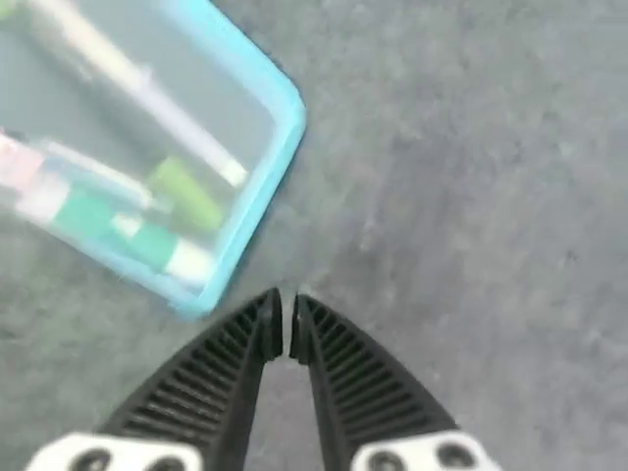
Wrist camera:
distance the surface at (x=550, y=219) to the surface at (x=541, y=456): 15.7 centimetres
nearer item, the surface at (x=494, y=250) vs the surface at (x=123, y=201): The surface at (x=123, y=201)
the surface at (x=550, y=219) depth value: 30.7 centimetres
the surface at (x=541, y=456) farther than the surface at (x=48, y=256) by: 8.6 centimetres
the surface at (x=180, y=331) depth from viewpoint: 22.0 centimetres
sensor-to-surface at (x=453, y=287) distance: 27.5 centimetres
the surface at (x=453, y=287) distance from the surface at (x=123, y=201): 19.3 centimetres
